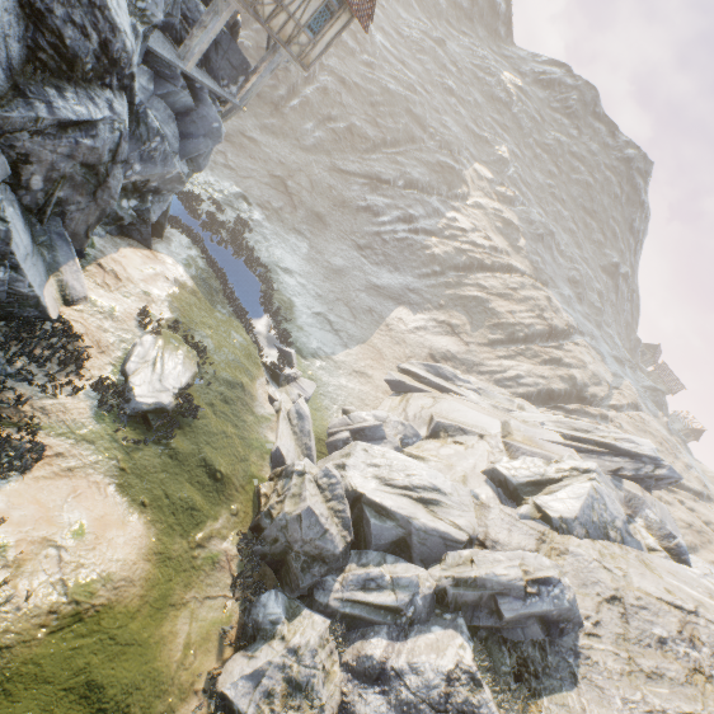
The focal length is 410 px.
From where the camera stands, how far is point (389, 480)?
53.6ft

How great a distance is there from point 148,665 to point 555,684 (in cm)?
1056

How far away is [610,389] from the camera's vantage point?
4803 centimetres

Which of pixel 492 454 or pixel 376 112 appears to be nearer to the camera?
pixel 492 454

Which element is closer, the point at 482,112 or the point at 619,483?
the point at 619,483

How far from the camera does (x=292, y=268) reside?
28.7 metres

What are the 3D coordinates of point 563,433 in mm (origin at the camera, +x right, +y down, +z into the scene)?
(12692, 4731, 24997)

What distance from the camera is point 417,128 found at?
51.0 meters

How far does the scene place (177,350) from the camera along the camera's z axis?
14.0 m

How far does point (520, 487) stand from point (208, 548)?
44.2ft

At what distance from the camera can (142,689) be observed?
8048mm

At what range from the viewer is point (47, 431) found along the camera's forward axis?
928cm

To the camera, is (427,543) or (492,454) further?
(492,454)

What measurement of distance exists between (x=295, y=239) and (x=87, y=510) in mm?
25249

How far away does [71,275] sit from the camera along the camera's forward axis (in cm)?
1122

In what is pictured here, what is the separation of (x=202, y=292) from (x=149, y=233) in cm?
338

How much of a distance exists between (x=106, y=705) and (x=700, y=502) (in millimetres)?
47581

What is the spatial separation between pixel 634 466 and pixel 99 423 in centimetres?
2506

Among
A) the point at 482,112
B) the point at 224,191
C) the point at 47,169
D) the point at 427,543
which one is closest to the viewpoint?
the point at 47,169

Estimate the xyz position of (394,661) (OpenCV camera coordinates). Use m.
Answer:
(1.04, 8.42, 11.17)

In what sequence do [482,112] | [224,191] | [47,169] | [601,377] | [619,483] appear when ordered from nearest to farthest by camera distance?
1. [47,169]
2. [619,483]
3. [224,191]
4. [601,377]
5. [482,112]

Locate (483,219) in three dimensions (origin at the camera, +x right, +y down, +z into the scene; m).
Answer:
(16.21, -17.67, 52.38)

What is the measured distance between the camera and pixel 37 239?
1013cm
